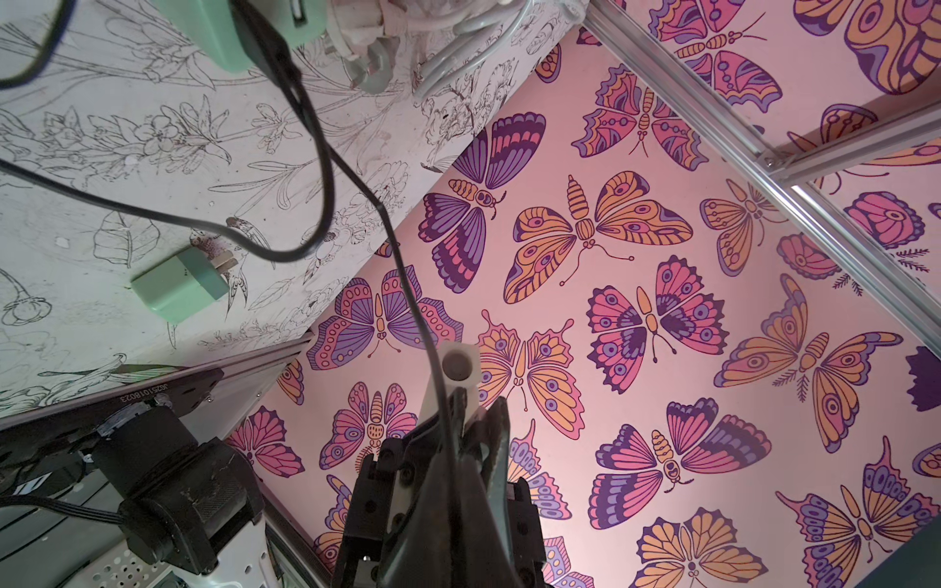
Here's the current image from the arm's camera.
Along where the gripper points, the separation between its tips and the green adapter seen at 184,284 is 14.8 cm.
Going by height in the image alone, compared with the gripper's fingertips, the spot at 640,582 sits lower.
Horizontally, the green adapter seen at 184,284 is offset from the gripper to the left.
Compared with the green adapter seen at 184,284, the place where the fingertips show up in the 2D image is lower.
